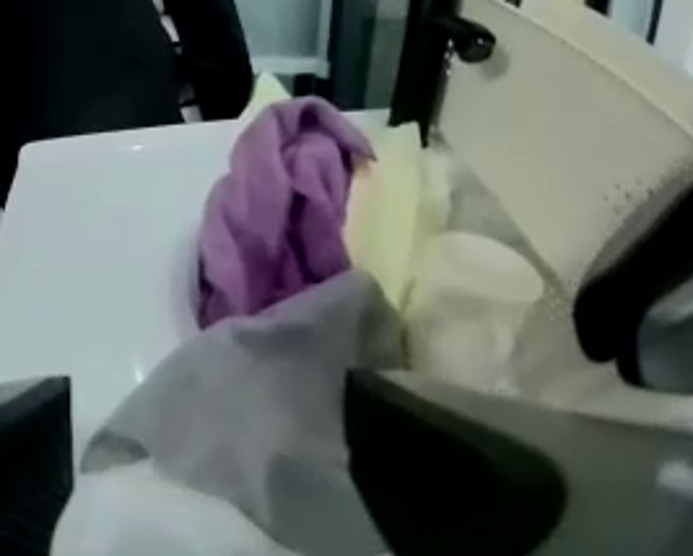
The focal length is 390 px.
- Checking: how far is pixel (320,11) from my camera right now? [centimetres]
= 102.8
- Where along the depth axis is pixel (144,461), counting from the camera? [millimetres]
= 110
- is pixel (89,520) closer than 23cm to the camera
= Yep
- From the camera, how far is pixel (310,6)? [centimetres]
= 101.3
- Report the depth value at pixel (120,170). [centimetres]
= 25.0
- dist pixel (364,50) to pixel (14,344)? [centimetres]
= 125.8
